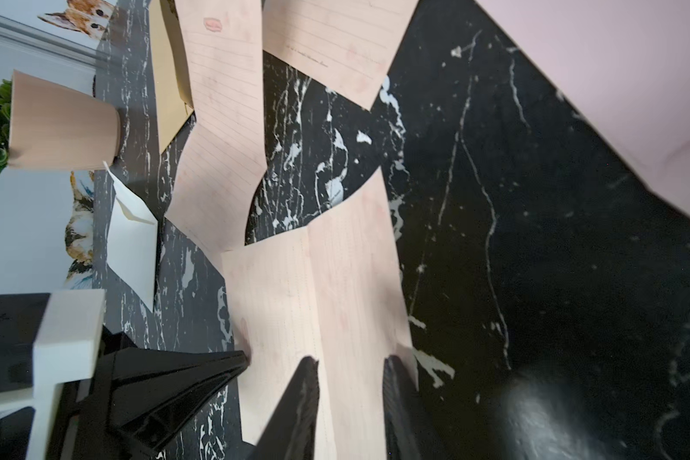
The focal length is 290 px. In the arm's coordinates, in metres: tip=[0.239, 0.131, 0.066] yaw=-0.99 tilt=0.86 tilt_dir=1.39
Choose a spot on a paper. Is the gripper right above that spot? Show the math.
Paper: at (344, 283)
Going straight down, the gripper lands at: (426, 329)
Gap right in the image ≈ -0.050 m
Gap up in the image ≈ 0.015 m
Image right, in the arm's axes = (cos(yaw), sin(yaw)) = (cos(-0.99), sin(-0.99)) = (0.549, -0.836)
Image up, in the arm's axes = (-sin(yaw), cos(yaw)) = (0.836, 0.549)
Move = gap right × image right + gap up × image up = -0.050 × (0.549, -0.836) + 0.015 × (0.836, 0.549) = (-0.015, 0.050) m
Goal = tip + move = (0.239, 0.131) + (-0.015, 0.050) = (0.224, 0.181) m
Length of the move = √((-0.015)² + 0.050²) = 0.052 m
Lined up (within 0.02 m)? 0.052 ≥ 0.02, so no
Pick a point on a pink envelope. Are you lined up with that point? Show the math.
Pink envelope: at (622, 55)
Going straight down, the gripper lands at: (426, 329)
Gap right in the image ≈ 0.072 m
Gap up in the image ≈ 0.097 m
Image right, in the arm's axes = (cos(yaw), sin(yaw)) = (cos(-0.99), sin(-0.99)) = (0.549, -0.836)
Image up, in the arm's axes = (-sin(yaw), cos(yaw)) = (0.836, 0.549)
Move = gap right × image right + gap up × image up = 0.072 × (0.549, -0.836) + 0.097 × (0.836, 0.549) = (0.121, -0.007) m
Goal = tip + move = (0.239, 0.131) + (0.121, -0.007) = (0.360, 0.124) m
Length of the move = √(0.121² + (-0.007)²) = 0.121 m
Lined up (within 0.02 m)? 0.121 ≥ 0.02, so no
